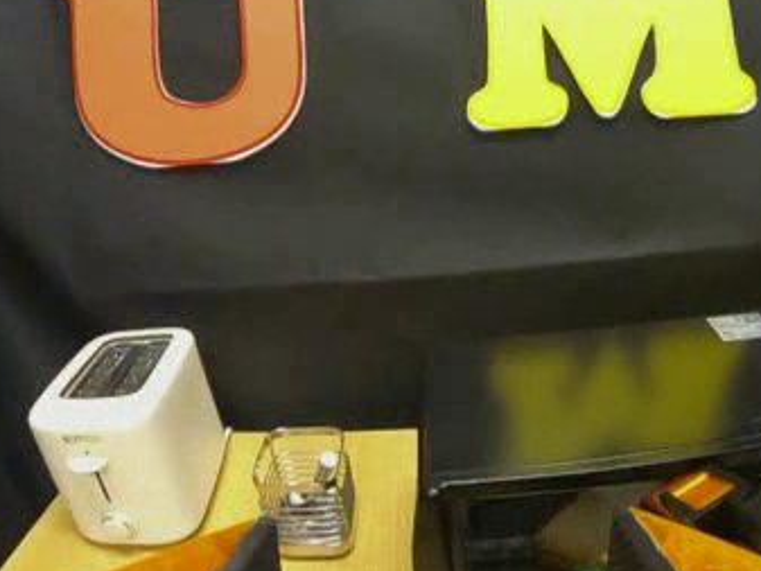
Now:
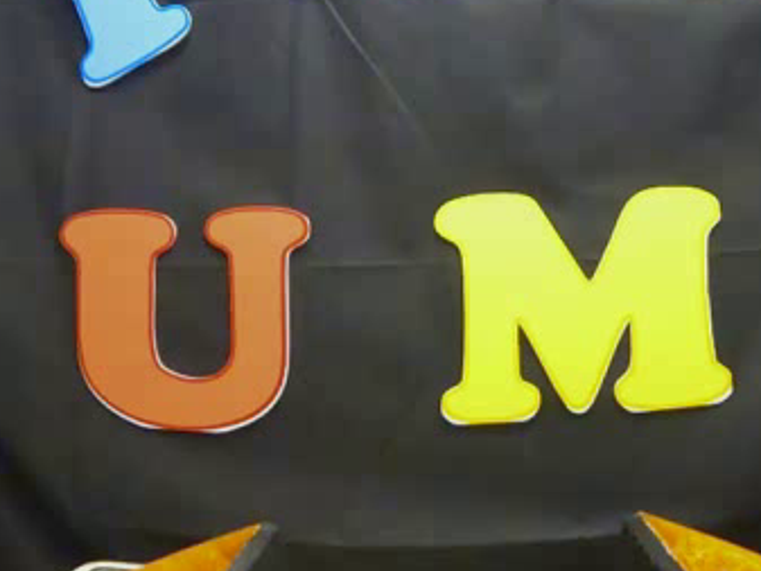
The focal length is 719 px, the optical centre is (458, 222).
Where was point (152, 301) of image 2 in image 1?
[154, 28]
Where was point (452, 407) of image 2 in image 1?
[478, 112]
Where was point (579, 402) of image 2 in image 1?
[607, 106]
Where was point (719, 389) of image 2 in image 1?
[744, 98]
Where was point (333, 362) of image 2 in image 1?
[351, 71]
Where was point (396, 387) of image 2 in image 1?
[419, 93]
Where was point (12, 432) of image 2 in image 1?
[8, 200]
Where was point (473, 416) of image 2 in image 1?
[500, 121]
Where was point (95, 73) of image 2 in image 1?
out of view
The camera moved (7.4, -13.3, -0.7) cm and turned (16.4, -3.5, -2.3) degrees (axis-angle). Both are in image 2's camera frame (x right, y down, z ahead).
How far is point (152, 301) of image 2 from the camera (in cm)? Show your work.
In image 1: (154, 28)
Lens distortion: too large to triangulate
Depth by eye: about 75.9 cm
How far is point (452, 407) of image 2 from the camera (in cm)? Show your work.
In image 1: (478, 112)
Lens distortion: too large to triangulate
Depth by eye: about 75.0 cm
